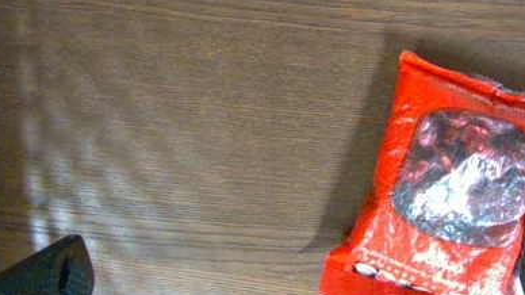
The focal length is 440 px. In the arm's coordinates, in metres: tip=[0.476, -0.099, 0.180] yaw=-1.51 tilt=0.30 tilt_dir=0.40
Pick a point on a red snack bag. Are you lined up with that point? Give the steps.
Red snack bag: at (481, 140)
Where the gripper would land: (339, 104)
Gap right in the image ≈ 0.081 m
Gap up in the image ≈ -0.013 m
Image right, in the arm's axes = (cos(yaw), sin(yaw)) = (cos(-1.51), sin(-1.51)) = (0.061, -0.998)
Image up, in the arm's axes = (-sin(yaw), cos(yaw)) = (0.998, 0.061)
Move = gap right × image right + gap up × image up = 0.081 × (0.061, -0.998) + (-0.013) × (0.998, 0.061) = (-0.008, -0.082) m
New position = tip + move = (0.476, -0.099) + (-0.008, -0.082) = (0.468, -0.181) m
Length of the move = √((-0.008)² + (-0.082)²) = 0.082 m
Lined up (within 0.02 m)? 0.082 ≥ 0.02, so no
